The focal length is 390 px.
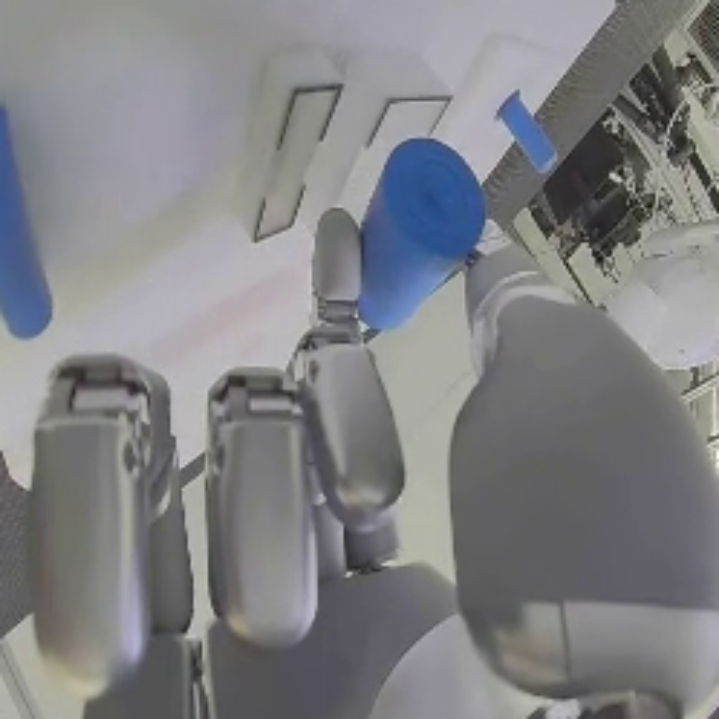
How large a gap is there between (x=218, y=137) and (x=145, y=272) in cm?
5.2

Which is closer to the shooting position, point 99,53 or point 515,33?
point 99,53

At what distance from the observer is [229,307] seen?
0.645ft

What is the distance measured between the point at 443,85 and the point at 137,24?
5.55 inches

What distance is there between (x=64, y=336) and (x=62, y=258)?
3.4cm

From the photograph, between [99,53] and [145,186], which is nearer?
[99,53]

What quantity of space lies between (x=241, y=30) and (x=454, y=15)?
3.68 inches

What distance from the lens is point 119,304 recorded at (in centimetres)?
13.5

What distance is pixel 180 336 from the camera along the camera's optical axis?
0.600 feet

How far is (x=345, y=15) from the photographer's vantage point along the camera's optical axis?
105 millimetres

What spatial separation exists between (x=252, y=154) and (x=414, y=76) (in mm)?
75

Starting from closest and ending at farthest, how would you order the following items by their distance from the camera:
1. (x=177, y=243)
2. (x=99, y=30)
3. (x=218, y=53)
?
(x=99, y=30) < (x=218, y=53) < (x=177, y=243)

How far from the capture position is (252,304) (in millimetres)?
211

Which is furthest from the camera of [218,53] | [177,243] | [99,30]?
[177,243]

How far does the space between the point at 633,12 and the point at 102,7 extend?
0.394 m

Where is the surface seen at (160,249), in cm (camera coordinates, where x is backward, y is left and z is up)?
(-13.2, 7.4, 3.1)

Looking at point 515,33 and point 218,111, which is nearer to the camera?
point 218,111

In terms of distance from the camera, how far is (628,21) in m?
0.243

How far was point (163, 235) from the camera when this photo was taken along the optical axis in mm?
127

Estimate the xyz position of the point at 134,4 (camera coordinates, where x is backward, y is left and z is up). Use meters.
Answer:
(-0.065, 0.052, 0.062)

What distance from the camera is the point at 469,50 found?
6.15 inches

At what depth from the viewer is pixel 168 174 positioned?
0.362 feet

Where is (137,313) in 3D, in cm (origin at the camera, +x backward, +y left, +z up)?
(-14.7, 9.2, 1.4)
